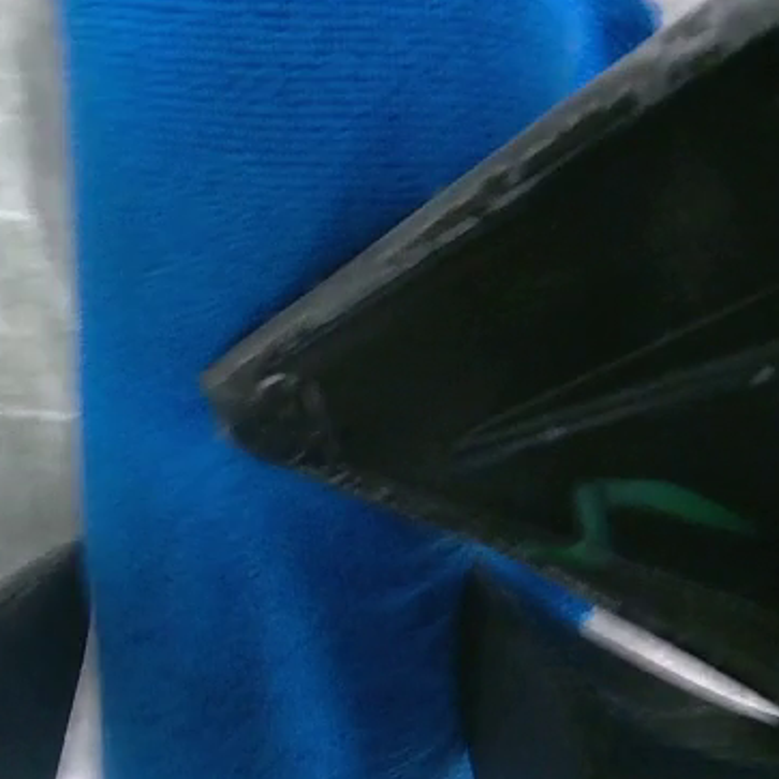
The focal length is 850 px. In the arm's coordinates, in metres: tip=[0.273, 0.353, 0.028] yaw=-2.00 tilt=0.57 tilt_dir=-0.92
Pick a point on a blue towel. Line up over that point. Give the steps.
Blue towel: pixel (269, 101)
Where the gripper would land: (263, 565)
Gap right in the picture ≈ -0.004 m
Gap up in the picture ≈ 0.075 m
Picture right, in the arm's axes = (cos(yaw), sin(yaw)) = (cos(-2.00), sin(-2.00)) = (-0.416, -0.909)
Picture up, in the arm's axes = (-sin(yaw), cos(yaw)) = (0.909, -0.416)
Move = gap right × picture right + gap up × picture up = -0.004 × (-0.416, -0.909) + 0.075 × (0.909, -0.416) = (0.070, -0.028) m
New position = tip + move = (0.273, 0.353) + (0.070, -0.028) = (0.343, 0.325) m
Distance to move = √(0.070² + (-0.028)²) = 0.075 m
Already lined up (within 0.02 m)? 0.075 ≥ 0.02, so no
